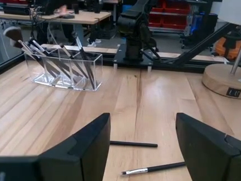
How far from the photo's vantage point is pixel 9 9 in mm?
1825

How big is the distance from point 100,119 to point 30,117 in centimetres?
31.1

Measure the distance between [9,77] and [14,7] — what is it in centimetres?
169.3

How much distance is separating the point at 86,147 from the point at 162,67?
52.8 cm

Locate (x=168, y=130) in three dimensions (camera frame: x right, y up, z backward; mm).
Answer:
(90, -73, -331)

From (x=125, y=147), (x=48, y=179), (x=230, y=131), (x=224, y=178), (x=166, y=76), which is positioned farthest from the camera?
(x=166, y=76)

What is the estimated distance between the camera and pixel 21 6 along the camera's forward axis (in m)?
1.815

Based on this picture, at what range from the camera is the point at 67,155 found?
0.200 ft

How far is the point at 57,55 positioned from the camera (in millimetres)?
469

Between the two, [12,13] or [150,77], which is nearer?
[150,77]

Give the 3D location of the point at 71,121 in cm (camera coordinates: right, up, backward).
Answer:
(-9.3, -5.9, -34.7)

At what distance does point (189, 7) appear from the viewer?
3.517m

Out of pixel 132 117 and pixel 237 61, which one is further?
pixel 237 61

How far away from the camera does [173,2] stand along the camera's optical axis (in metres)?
3.546

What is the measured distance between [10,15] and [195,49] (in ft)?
6.202

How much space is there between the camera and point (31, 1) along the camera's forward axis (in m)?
2.149

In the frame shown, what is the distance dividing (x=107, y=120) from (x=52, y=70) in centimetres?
41.0

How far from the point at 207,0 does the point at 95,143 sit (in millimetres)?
3649

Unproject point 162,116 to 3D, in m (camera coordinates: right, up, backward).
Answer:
(0.086, -0.053, -0.364)

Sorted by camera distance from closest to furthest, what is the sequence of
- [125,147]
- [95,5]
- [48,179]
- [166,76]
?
[48,179], [125,147], [166,76], [95,5]

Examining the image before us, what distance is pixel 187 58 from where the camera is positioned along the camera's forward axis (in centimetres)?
54.6

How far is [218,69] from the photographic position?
490 mm

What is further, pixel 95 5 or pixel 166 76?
pixel 95 5
